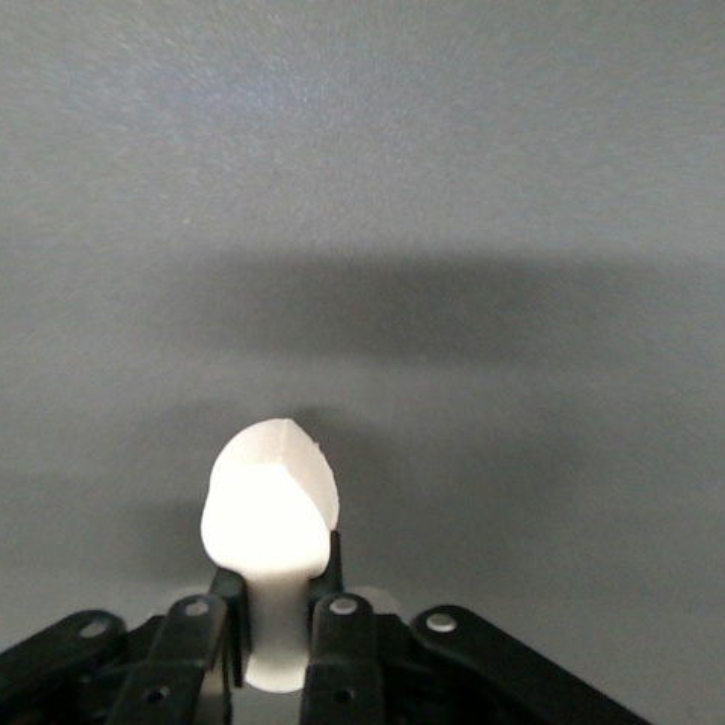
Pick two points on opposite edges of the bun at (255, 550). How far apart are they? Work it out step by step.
True span ≈ 3.1 cm
Edge pixels: (201, 539), (329, 566)
Apparent span = √((329 − 201)² + (566 − 539)²) = 131 px
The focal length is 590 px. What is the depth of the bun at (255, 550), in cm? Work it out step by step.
Depth = focal length × true span ÷ apparent span = 590 × 3.1 ÷ 131 = 14.0 cm
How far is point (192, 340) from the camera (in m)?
0.17
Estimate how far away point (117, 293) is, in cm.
16.7
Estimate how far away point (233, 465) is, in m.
0.14
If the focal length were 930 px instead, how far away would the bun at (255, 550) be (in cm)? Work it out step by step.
Depth = focal length × true span ÷ apparent span = 930 × 3.1 ÷ 131 = 22.0 cm
